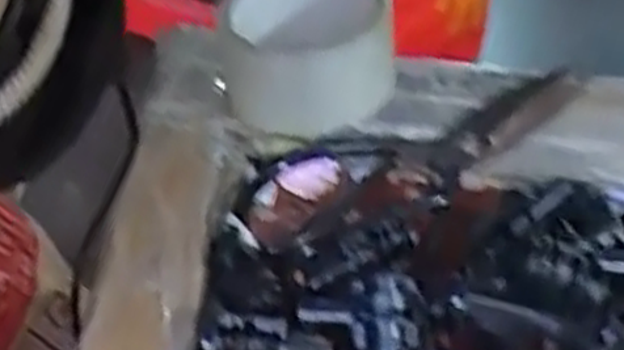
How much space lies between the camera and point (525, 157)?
51.5 cm

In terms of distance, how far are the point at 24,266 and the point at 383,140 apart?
1.592 feet

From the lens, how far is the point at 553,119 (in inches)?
20.06

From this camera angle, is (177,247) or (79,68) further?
(177,247)

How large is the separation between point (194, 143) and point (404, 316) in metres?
0.158

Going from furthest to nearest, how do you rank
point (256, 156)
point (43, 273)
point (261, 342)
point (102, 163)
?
1. point (102, 163)
2. point (43, 273)
3. point (256, 156)
4. point (261, 342)

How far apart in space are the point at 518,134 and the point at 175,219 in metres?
0.187

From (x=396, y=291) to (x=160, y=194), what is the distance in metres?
0.137

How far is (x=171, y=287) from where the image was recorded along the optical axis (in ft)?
1.351

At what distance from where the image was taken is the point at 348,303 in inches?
16.20

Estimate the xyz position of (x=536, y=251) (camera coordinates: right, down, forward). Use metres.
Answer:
(0.093, 0.031, 0.410)

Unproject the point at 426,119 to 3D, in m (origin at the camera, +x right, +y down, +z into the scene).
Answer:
(0.060, -0.029, 0.517)

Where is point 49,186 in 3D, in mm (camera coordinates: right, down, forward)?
(-400, 18, 1489)

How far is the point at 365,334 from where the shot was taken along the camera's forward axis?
15.92 inches

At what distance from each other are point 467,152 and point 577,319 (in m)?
0.119

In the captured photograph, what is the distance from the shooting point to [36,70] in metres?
0.206

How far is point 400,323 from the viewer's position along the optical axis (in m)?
0.398

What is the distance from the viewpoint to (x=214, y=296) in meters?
0.425

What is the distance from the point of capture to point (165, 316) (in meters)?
0.400

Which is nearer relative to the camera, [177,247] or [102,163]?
[177,247]

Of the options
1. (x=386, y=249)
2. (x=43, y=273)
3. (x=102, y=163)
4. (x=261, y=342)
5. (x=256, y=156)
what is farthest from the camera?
(x=102, y=163)

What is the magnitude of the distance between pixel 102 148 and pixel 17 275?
56.6 cm

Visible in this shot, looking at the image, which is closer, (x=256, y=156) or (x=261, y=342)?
(x=261, y=342)
